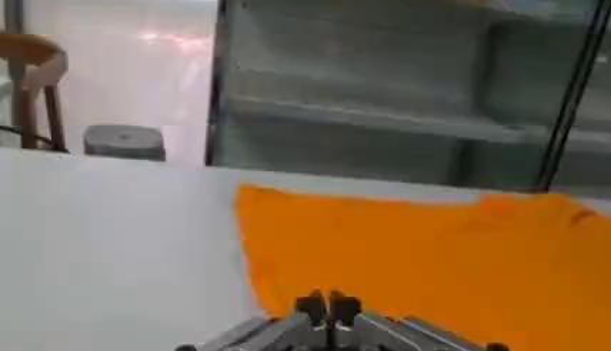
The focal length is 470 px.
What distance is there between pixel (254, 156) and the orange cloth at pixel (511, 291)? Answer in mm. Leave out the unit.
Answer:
1316
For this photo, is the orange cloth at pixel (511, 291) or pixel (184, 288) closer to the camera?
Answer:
pixel (184, 288)
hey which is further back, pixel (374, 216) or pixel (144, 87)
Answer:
pixel (144, 87)
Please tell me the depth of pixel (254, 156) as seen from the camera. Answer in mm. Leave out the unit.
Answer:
1659
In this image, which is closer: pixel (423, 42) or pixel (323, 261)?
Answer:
pixel (323, 261)
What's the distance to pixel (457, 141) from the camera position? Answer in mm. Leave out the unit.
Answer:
1752
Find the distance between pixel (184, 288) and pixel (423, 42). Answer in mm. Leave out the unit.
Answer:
1484
